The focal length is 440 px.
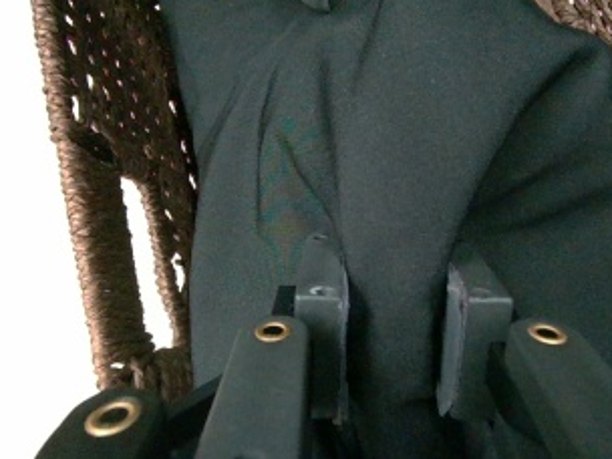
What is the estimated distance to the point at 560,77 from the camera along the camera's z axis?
0.09 m

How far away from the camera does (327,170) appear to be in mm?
102

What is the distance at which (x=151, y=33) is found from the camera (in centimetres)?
26.4

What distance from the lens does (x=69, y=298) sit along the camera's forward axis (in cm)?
28.5

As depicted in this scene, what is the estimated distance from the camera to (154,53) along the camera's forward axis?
26.2 cm

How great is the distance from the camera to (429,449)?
0.280ft

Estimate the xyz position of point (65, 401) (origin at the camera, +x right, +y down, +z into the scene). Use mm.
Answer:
(-143, 103, 271)

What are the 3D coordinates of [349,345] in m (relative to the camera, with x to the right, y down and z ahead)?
(0.009, 0.023, 0.086)

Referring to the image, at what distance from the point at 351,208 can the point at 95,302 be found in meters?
0.11

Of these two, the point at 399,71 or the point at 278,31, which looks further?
the point at 278,31

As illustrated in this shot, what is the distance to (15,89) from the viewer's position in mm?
326

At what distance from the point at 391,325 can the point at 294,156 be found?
0.05 m

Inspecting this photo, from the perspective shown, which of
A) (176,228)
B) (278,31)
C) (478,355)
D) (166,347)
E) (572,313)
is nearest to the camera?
(478,355)

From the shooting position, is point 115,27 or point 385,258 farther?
point 115,27

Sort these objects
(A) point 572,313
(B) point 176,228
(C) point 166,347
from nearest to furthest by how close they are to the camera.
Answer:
(A) point 572,313 < (C) point 166,347 < (B) point 176,228

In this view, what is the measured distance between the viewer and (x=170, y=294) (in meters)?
0.20

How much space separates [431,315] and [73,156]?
0.14 metres

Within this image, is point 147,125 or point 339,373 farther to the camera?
point 147,125

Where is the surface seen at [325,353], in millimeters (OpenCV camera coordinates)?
(4, 22, 77)

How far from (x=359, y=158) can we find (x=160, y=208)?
0.495 feet

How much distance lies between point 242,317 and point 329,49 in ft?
0.24

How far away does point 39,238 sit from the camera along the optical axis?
298 mm

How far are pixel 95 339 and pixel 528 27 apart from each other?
5.90 inches
